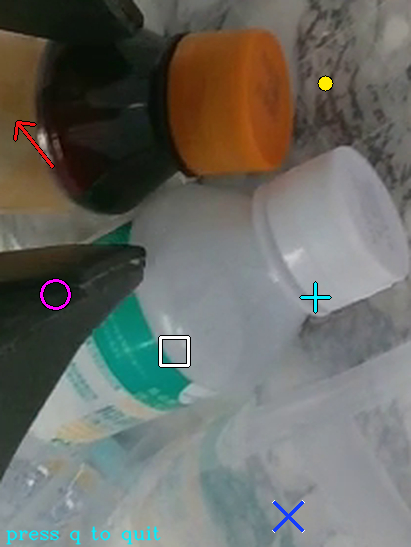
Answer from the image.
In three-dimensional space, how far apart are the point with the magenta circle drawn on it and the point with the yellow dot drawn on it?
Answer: about 0.093 meters
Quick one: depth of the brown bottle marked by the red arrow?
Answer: about 0.146 meters
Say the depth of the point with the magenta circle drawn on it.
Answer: about 0.101 meters
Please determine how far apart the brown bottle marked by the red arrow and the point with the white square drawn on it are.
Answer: about 0.053 meters
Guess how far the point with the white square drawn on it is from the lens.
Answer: about 0.151 meters
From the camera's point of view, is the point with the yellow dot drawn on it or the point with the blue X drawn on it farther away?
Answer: the point with the blue X drawn on it
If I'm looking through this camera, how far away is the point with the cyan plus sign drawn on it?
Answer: about 0.151 meters
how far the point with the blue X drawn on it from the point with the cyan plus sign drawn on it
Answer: about 0.087 meters
